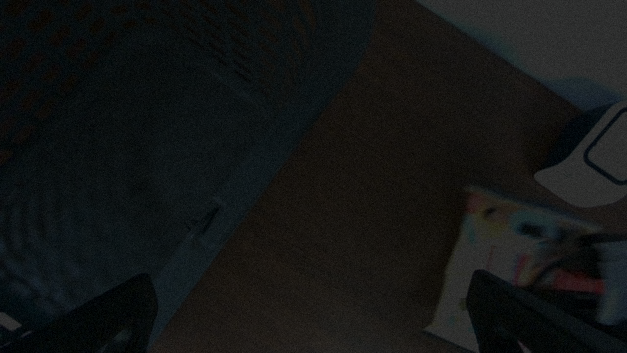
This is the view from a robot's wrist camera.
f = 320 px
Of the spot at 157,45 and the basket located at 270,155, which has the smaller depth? the basket located at 270,155
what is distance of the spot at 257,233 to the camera I'd estimate 41.8 cm.
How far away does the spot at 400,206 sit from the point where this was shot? I'd estimate 44.2 cm.
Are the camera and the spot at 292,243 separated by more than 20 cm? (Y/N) Y.
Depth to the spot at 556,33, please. The camera is 41.1 cm from the spot at 556,33.
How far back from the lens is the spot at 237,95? It's about 40.0 cm away.
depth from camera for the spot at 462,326 39.7 cm or so.
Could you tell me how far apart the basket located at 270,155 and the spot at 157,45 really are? About 34.4 cm apart.
